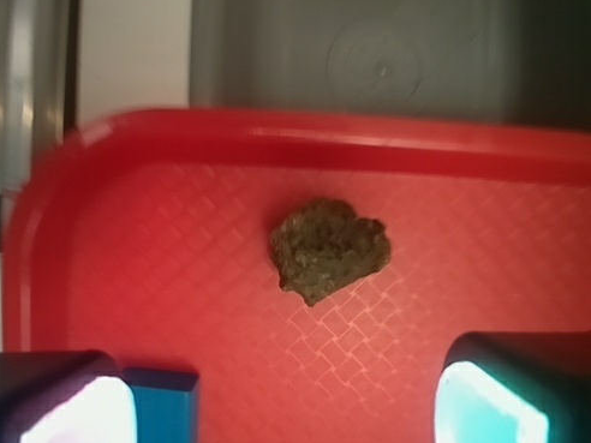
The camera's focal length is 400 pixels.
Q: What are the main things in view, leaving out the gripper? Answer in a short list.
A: Red tray, brown rock-like lump, blue block, grey surface or container
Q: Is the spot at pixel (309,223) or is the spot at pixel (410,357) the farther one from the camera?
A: The spot at pixel (410,357)
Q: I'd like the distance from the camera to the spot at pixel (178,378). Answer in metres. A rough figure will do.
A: Roughly 0.15 meters
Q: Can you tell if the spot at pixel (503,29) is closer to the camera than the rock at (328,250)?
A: Nope
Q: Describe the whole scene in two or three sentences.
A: A red tray with a woven-pattern texture fills most of the view, with a rough brown lump resting on it. A blue block is partly visible near the bottom left, and dark gripper fingers with bright, pale cyan tips reach in from the lower corners. Beyond the tray's rim there is a grey surface or container, with a pale strip to its left.
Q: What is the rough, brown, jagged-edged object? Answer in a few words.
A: A rock-like lump
